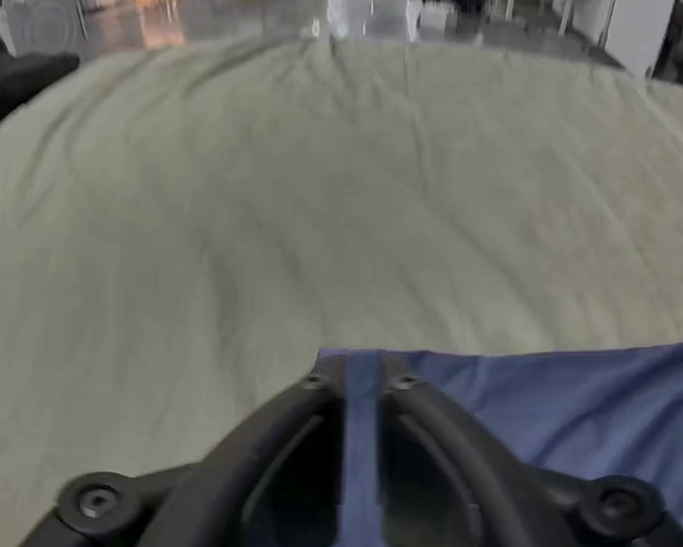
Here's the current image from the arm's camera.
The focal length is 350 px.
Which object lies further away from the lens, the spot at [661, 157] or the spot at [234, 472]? The spot at [661, 157] is deeper.
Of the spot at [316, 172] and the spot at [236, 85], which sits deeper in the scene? That's the spot at [236, 85].
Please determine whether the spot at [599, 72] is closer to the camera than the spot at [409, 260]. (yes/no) No
